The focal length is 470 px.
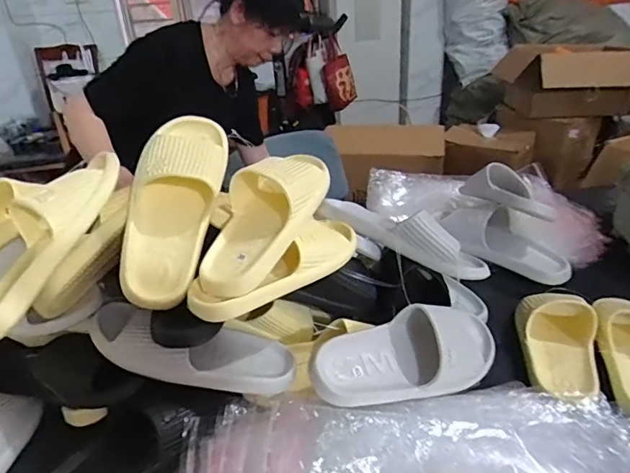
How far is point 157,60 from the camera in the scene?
3.465 ft

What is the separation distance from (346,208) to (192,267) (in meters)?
0.279

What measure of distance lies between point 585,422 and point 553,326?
20.1cm

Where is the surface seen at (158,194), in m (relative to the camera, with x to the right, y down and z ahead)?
(-0.197, -0.053, 0.589)

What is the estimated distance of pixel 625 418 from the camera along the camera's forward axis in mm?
530

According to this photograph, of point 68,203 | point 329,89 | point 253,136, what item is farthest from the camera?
point 329,89

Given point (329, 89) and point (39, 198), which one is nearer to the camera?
point (39, 198)

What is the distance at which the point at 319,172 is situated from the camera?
0.620m

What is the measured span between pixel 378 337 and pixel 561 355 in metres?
0.267

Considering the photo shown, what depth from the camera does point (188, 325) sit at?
0.533m

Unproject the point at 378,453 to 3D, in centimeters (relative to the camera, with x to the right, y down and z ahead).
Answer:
(6.8, 23.2, 50.3)

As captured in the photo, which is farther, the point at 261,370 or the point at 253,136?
the point at 253,136

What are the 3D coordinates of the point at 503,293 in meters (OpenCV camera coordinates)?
(0.321, 0.097, 0.799)

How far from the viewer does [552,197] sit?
3.400ft

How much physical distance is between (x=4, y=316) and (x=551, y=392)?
0.638m

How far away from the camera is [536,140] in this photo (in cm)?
240.4

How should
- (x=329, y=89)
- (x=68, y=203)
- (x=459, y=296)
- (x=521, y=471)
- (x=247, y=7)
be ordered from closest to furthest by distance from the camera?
1. (x=521, y=471)
2. (x=68, y=203)
3. (x=459, y=296)
4. (x=247, y=7)
5. (x=329, y=89)

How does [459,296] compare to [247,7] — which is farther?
[247,7]

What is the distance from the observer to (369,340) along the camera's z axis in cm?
58.2

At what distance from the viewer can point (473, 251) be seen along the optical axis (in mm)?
875

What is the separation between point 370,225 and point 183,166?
0.285 metres

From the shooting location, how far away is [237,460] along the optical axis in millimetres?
512

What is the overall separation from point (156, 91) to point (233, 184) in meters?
0.582
